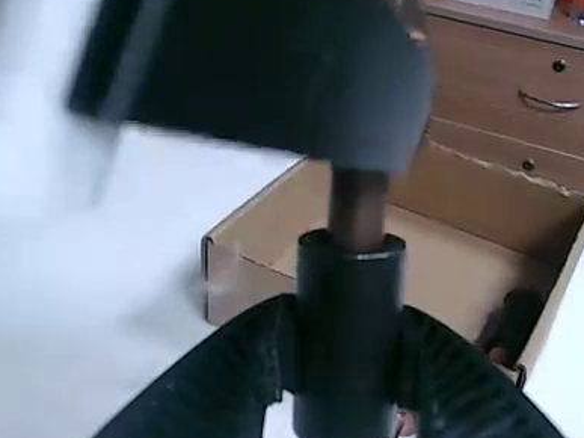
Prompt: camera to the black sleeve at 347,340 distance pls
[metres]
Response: About 0.125 metres.

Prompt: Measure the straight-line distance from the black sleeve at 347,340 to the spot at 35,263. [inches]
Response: About 10.9 inches.

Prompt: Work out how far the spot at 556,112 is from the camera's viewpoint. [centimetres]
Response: About 112.6 centimetres.

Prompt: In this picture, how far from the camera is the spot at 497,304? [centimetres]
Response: About 35.4 centimetres.

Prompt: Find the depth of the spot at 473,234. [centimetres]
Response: About 40.4 centimetres.

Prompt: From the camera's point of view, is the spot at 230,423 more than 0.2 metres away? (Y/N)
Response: N.

